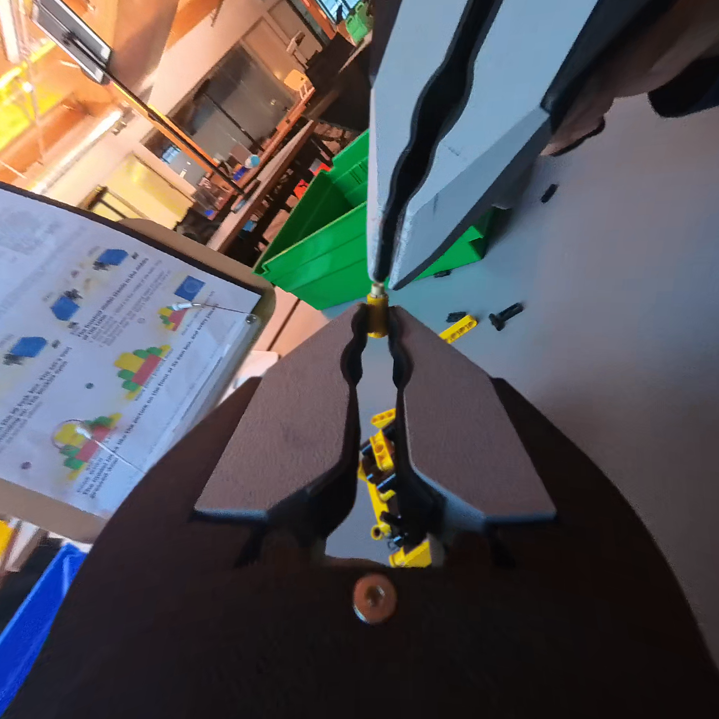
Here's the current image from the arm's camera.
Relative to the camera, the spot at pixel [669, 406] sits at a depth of 159 mm.
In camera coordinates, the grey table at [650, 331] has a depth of 181 mm.
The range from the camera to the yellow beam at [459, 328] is 277 mm.
